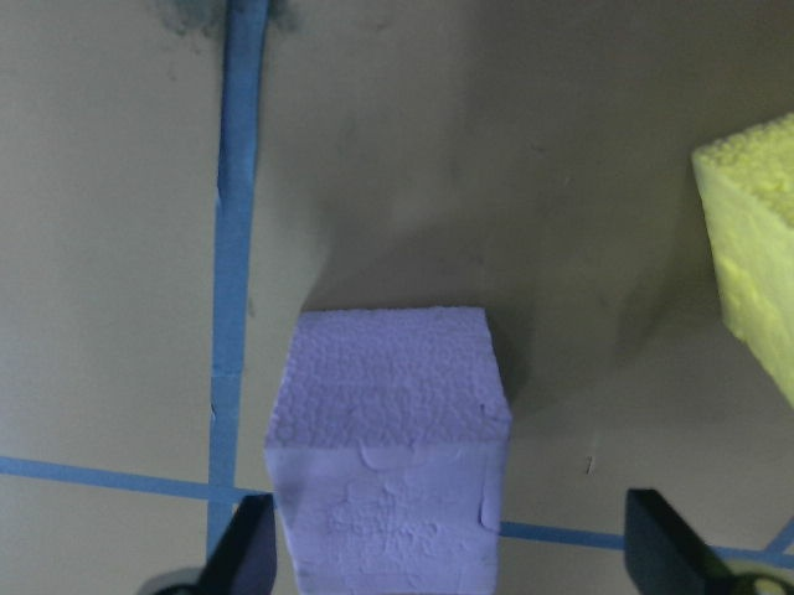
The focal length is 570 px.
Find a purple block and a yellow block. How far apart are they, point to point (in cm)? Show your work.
Purple block: pixel (386, 435), depth ≈ 13.4 cm
Yellow block: pixel (749, 262), depth ≈ 14.4 cm
Difference in the image plane ≈ 10.0 cm
Depth difference = 14.4 − 13.4 = 1.0 cm
Distance = √(difference in the image plane² + depth difference²) = √(10.0² + 1.0²) = 10.0 cm
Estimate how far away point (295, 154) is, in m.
0.155
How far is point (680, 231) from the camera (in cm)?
16.8
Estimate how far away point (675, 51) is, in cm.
14.1
